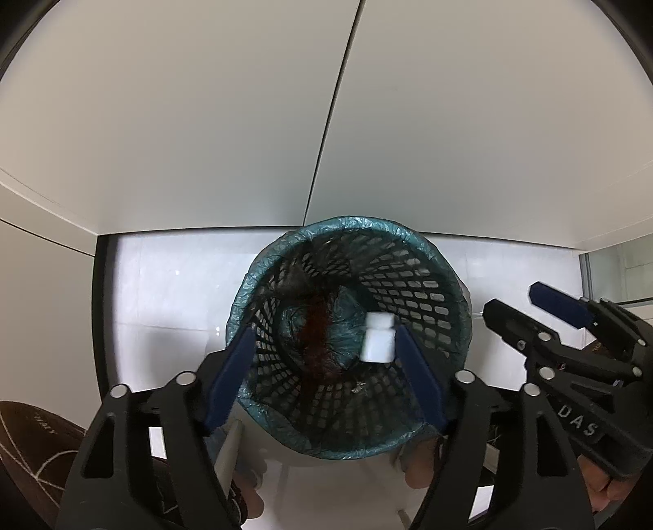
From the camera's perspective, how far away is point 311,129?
0.17m

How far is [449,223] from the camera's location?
394mm

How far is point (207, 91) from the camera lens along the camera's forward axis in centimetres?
11.9

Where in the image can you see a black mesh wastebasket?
(412, 285)

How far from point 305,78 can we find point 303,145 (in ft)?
0.25

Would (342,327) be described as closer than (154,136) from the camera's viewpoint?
No

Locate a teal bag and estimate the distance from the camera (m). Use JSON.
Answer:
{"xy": [245, 294], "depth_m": 0.239}

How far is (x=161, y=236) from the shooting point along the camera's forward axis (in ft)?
1.55

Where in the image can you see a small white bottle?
(378,337)

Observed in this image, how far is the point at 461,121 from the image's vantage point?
148 millimetres

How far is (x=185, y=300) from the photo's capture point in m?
0.47

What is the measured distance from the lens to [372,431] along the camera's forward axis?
26.3 cm

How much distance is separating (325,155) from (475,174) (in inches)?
6.47

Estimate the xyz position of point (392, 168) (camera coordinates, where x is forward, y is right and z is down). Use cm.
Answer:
(23.1, 6.8, -10.0)

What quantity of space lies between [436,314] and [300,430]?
8.87 inches

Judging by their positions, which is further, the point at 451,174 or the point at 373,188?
the point at 373,188

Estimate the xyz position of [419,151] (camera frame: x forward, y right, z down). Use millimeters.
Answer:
(198, 85, -106)

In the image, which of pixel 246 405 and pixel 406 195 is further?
pixel 406 195

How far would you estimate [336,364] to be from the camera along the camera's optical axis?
1.505 feet

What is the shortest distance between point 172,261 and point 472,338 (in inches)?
29.02
